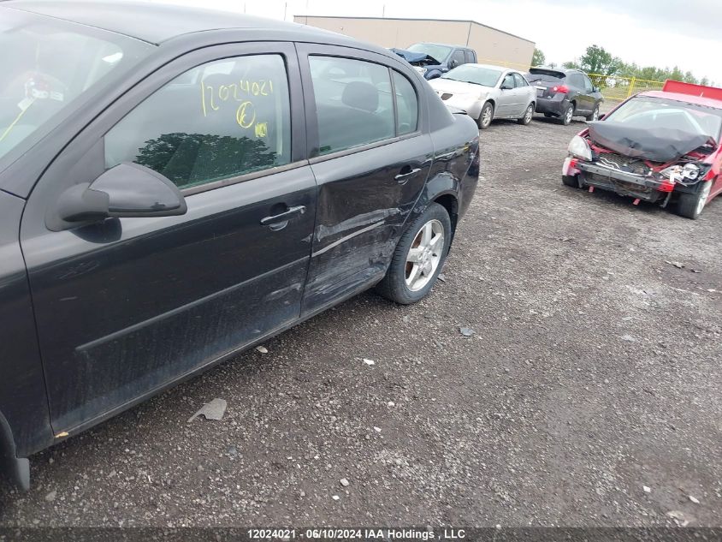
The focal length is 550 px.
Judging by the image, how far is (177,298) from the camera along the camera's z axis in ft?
7.26

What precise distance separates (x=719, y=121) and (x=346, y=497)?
7971mm

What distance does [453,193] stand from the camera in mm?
4016

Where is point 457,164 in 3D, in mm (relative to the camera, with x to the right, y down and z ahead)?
(697, -768, 3981)

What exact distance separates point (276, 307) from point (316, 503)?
0.95m

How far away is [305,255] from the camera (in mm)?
2801

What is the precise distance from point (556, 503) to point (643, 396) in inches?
50.8

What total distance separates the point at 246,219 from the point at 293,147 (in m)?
0.49

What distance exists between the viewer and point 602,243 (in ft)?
20.2

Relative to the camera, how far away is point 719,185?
26.1 feet

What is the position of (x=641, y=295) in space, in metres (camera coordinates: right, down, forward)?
(2.49, 0.22, 4.89)

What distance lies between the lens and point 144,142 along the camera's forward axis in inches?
81.3

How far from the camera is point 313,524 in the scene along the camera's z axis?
7.45 feet

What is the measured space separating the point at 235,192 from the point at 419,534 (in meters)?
1.63

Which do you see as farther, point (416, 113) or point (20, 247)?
point (416, 113)

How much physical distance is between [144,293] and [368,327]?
1.94 meters

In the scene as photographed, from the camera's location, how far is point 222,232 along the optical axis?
229 centimetres

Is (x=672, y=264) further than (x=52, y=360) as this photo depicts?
Yes

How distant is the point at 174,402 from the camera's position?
2812 millimetres

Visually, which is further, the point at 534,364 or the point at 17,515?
the point at 534,364

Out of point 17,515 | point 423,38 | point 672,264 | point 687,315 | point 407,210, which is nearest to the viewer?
point 17,515

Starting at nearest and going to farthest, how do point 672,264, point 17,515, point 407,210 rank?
point 17,515, point 407,210, point 672,264

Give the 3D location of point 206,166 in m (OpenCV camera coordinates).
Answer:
(-0.64, -0.43, 2.27)
